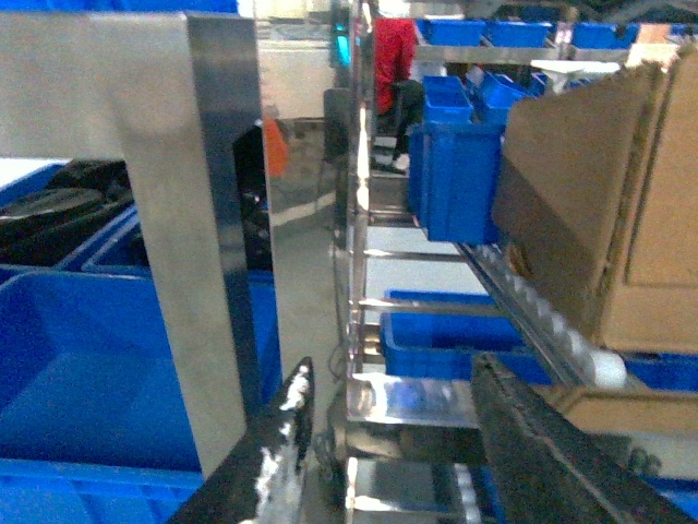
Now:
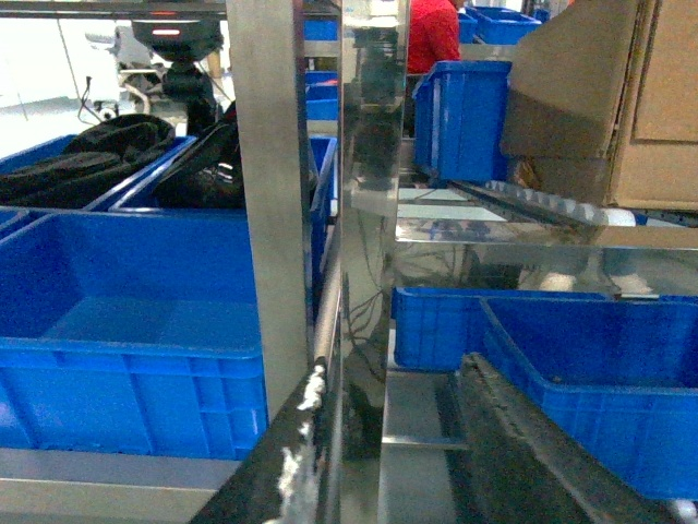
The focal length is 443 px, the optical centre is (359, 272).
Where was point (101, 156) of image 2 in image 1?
[83, 194]
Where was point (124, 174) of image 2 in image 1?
[105, 218]
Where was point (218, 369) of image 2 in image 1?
[173, 494]
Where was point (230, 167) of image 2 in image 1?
hidden
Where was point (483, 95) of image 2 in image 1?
[473, 158]
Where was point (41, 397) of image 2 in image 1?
out of view
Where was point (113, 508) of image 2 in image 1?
out of view
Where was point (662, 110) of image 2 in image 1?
[659, 255]
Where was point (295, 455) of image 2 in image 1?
on the gripper
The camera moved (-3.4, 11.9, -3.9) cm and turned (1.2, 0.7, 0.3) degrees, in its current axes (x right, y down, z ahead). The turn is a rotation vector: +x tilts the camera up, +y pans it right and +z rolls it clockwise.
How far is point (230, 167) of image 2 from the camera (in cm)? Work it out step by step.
In image 1: hidden, so can't triangulate
Depth: about 83.1 cm
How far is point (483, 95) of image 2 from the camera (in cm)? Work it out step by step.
In image 1: (473, 158)
Lens distortion: small
Corrected for the turn = (473, 158) rotated by (-1.2, -0.7, -0.3) degrees = (466, 168)
Parallax in y = 168 - 95 = 73 px
Pixels from centre = 168 - 272 = -104 px
Depth = (focal length * move down - pixels from centre * move ahead) / parallax = (443 * 11.9 - (-104) * (-3.9)) / 73 = (5271.7 - 405.6) / 73 = 4866.1 / 73 = 66.7 cm
